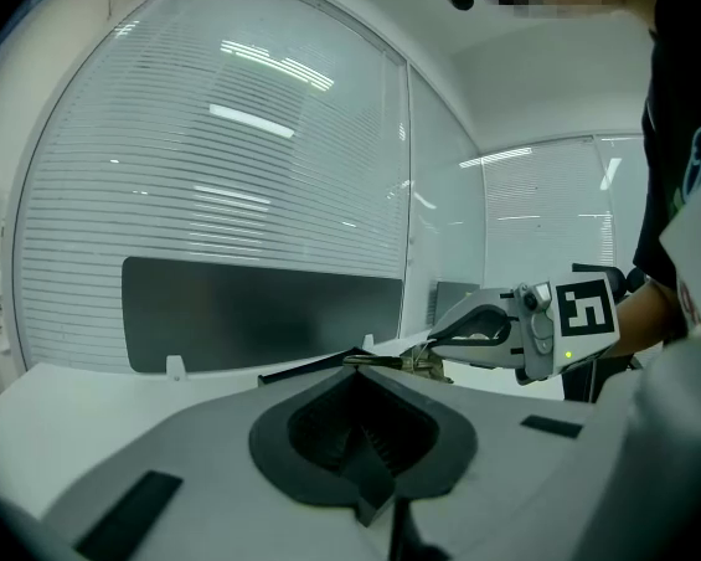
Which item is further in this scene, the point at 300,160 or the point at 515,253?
the point at 515,253

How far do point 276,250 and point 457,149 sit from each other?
147.7 centimetres

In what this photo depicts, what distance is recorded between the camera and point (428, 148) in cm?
84.5

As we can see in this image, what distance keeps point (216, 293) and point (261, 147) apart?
382mm

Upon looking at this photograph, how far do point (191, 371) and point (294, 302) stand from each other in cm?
29.0

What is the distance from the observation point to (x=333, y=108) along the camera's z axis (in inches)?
19.71

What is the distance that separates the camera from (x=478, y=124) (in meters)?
1.39

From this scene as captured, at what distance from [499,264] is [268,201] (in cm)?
187.6

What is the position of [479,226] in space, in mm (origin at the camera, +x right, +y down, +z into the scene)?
(1124, -464, 1399)

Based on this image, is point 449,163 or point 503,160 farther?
point 503,160

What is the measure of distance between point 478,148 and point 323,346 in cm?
226.8

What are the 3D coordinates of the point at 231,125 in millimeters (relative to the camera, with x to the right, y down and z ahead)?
(-302, -387, 338)

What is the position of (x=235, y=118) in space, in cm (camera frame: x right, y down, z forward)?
(-29.9, -41.4, 33.9)

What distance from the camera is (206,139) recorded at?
0.31m

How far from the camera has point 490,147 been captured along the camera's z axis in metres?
1.35

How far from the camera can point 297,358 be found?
47.2 cm

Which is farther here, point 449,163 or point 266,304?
point 449,163

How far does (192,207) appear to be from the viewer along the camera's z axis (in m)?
0.33

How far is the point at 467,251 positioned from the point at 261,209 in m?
1.33

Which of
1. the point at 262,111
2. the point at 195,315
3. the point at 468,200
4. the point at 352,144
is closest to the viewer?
the point at 195,315

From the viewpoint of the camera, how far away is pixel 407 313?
2.617 ft

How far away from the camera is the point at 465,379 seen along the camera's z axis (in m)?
0.44

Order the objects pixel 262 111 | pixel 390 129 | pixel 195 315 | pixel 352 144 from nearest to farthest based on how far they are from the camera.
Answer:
pixel 195 315 < pixel 262 111 < pixel 352 144 < pixel 390 129
